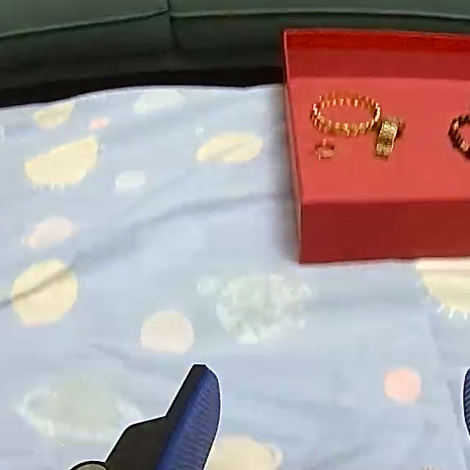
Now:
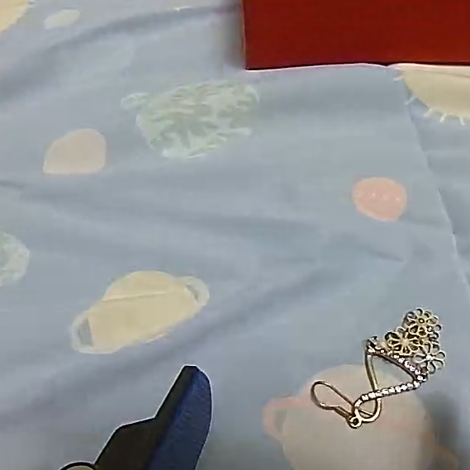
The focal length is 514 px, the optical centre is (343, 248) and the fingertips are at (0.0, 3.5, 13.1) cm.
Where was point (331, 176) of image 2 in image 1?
[368, 367]
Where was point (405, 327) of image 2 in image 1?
out of view
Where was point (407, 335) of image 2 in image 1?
out of view
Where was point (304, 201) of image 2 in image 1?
[349, 389]
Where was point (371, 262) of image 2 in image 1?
[395, 435]
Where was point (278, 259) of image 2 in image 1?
[332, 433]
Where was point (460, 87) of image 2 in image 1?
[466, 287]
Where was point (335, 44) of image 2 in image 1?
[369, 244]
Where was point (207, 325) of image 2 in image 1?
out of view
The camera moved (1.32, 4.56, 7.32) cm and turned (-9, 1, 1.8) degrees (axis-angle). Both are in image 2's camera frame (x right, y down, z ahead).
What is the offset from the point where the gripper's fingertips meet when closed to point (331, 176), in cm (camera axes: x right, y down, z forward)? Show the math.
Match in image 1: (368, 367)
Lens distortion: small
Without the rotation = (368, 367) rotated by (9, -1, -1.8) degrees = (361, 284)
Shift in y = 284 − 176 = 108 px
Pixels from centre = 284 − 248 = 36 px
Depth = (focal length × move down − pixels from centre × move ahead) / shift = (514 × 4.56 − 36 × 7.32) / 108 = (2343.84 − 263.52) / 108 = 2080.32 / 108 = 19.3 cm
Right of the camera = (x − centre x) × depth / focal length = (331 − 343) × 19.3 / 514 = -0.5 cm
Down from the camera = (y − centre y) × depth / focal length = (176 − 248) × 19.3 / 514 = -2.7 cm
Offset = (right, down, depth) − fingertips = (-0.5, -2.7, 19.3) − (0.0, 3.5, 13.1) = (-0.5, -6.2, 6.2) cm
Would closing now pinch that exact spot? no
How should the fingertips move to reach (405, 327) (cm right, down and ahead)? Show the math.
Match in image 1: out of view, so can't triangulate
Depth ≈ 15.5 cm
Right of the camera = (x − centre x) × depth / focal length = (405 − 343) × 15.5 / 514 = 1.9 cm
Down from the camera = (y − centre y) × depth / focal length = (327 − 248) × 15.5 / 514 = 2.4 cm
Offset = (right, down, depth) − fingertips = (1.9, 2.4, 15.5) − (0.0, 3.5, 13.1) = (1.9, -1.1, 2.4) cm
Would closing now pinch that exact spot? no
